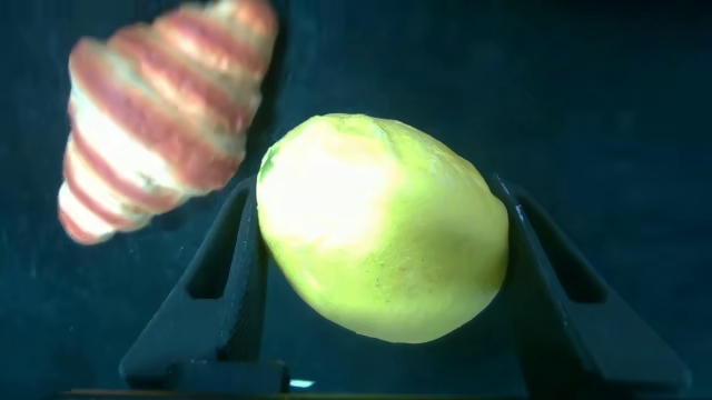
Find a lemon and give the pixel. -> (383, 256)
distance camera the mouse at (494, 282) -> I don't see a mouse.
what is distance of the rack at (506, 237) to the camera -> This image doesn't seem to have a rack in it.
